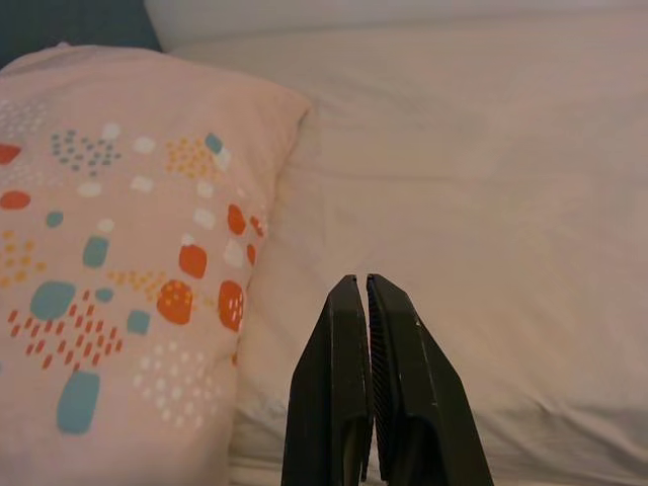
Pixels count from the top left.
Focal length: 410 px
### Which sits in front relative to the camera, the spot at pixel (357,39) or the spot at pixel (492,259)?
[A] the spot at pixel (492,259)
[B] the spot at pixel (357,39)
A

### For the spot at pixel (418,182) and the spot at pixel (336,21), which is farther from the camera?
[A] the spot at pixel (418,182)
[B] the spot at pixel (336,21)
B

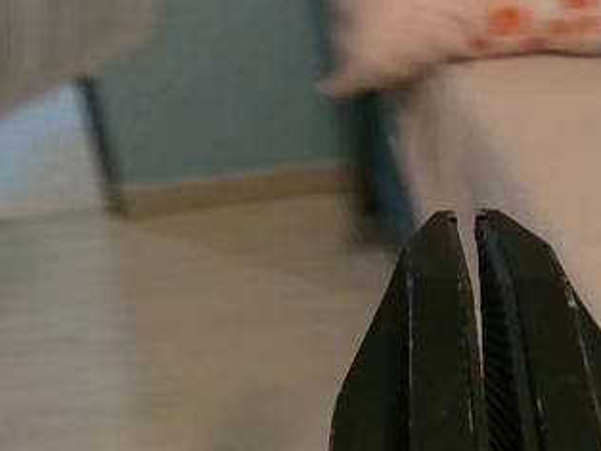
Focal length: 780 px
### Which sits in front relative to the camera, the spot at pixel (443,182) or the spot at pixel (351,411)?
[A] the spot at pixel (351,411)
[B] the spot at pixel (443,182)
A

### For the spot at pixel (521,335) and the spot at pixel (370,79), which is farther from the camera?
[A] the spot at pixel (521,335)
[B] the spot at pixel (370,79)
B

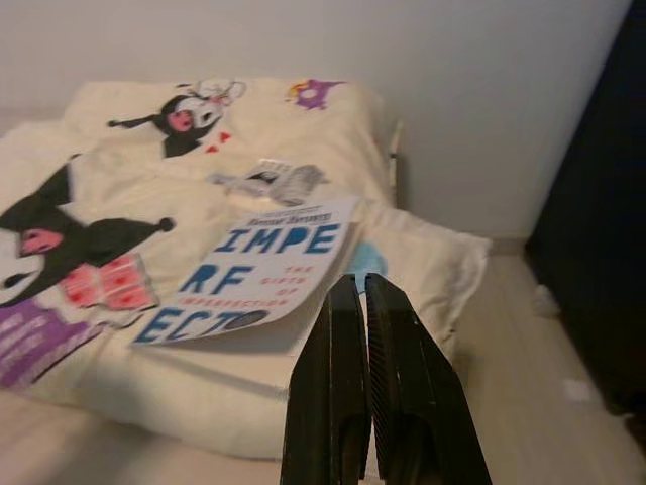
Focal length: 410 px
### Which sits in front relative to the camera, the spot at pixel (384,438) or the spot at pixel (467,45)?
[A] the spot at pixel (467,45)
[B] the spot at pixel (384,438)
B

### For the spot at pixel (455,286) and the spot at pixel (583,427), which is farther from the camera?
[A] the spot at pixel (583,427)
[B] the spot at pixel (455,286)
A

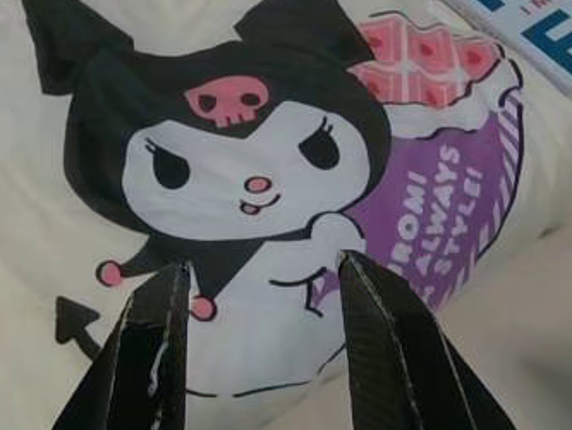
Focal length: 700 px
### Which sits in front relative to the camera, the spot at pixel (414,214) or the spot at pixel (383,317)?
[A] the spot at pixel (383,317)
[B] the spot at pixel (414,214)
A

